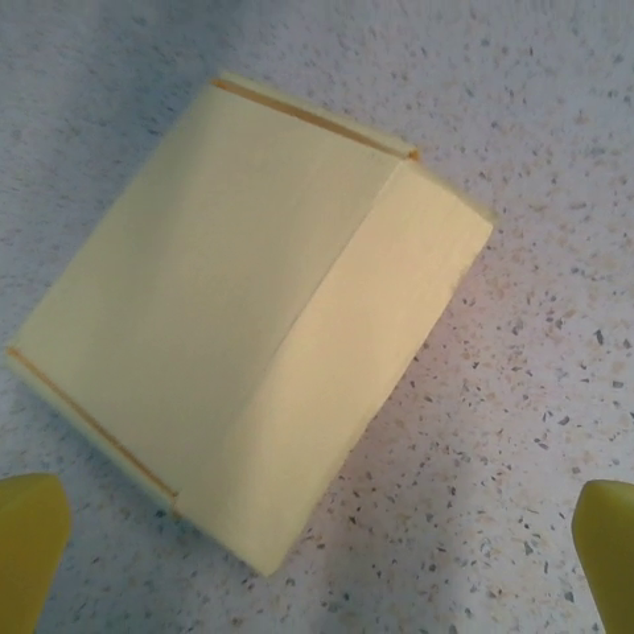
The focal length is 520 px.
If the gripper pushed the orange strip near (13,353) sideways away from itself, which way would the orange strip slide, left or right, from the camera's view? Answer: Left.
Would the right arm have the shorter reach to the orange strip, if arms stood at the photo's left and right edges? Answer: No.
